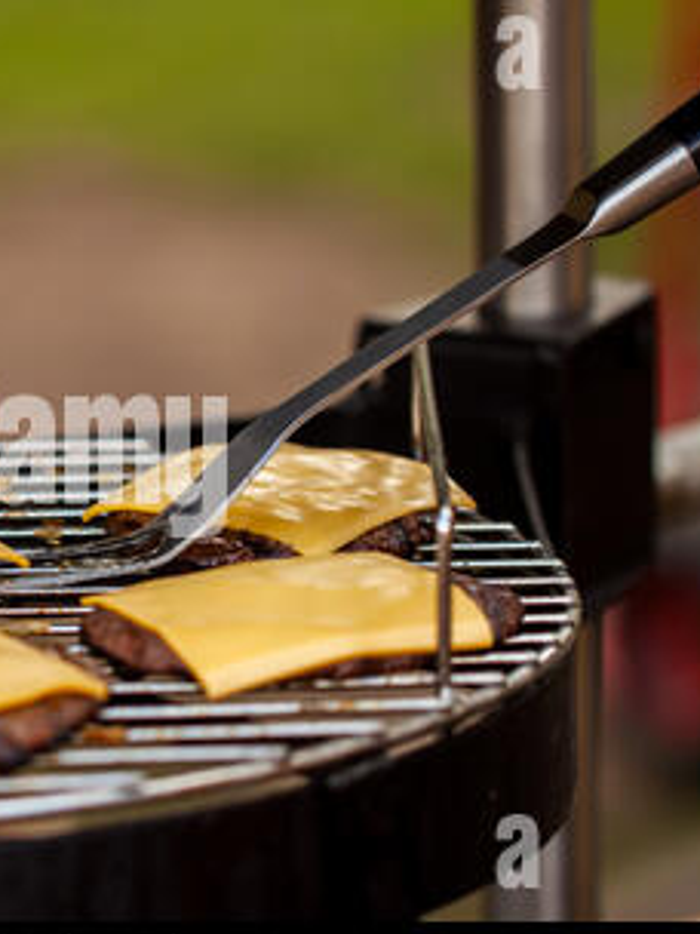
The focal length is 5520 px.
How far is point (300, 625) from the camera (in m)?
1.43
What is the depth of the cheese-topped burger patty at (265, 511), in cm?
153.7
